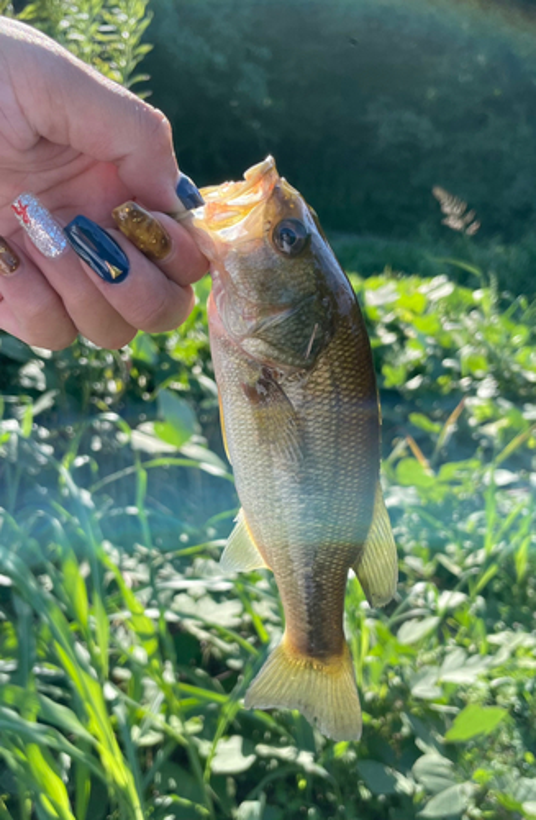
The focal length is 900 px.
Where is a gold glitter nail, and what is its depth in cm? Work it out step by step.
Pixel: (143, 230)
Opposite edges: (118, 207), (168, 255)
Size in the image = sqrt((168 - 118)^2 + (255 - 207)^2) = 69 px
Physical size ≈ 2.0 cm
Depth = focal length * physical size / size in the image = 900 * 2.0 / 69 = 26.1 cm
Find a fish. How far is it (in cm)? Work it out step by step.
Pixel: (297, 437)
Opposite edges: (263, 161), (336, 737)
Size in the image = sqrt((336 - 263)^2 + (737 - 161)^2) = 581 px
Physical size ≈ 16.3 cm
Depth = focal length * physical size / size in the image = 900 * 16.3 / 581 = 25.2 cm
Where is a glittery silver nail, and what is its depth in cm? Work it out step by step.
Pixel: (40, 225)
Opposite edges: (18, 197), (59, 255)
Size in the image = sqrt((59 - 18)^2 + (255 - 197)^2) = 71 px
Physical size ≈ 2.0 cm
Depth = focal length * physical size / size in the image = 900 * 2.0 / 71 = 25.4 cm
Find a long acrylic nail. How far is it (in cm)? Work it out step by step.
Pixel: (97, 250)
Opposite edges: (71, 222), (125, 277)
Size in the image = sqrt((125 - 71)^2 + (277 - 222)^2) = 77 px
Physical size ≈ 2.3 cm
Depth = focal length * physical size / size in the image = 900 * 2.3 / 77 = 26.9 cm
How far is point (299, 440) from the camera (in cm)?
25.3
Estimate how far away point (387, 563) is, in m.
0.265
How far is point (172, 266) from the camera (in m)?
0.277
